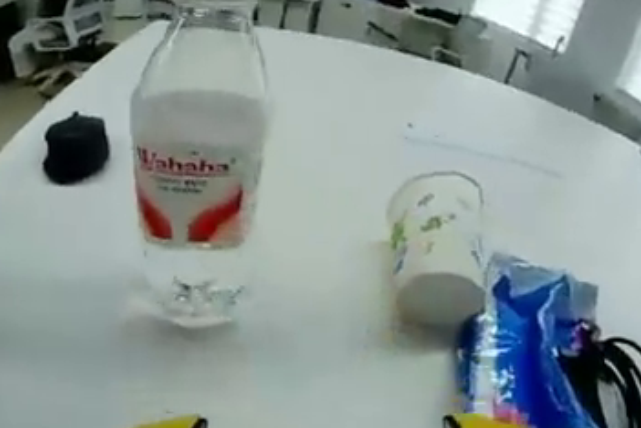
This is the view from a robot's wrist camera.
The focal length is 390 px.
With col = 1 - int(2 * x / width), which index would the paper cup get, column 1 or column 0?
column 0

Should a rope on the paper cup be pulled rightwards to centre it in the frame?
no

With a gradient filter shading the lower part of the frame, which of the paper cup or the blue packet located at 525,353 receives heavier shading?
the blue packet

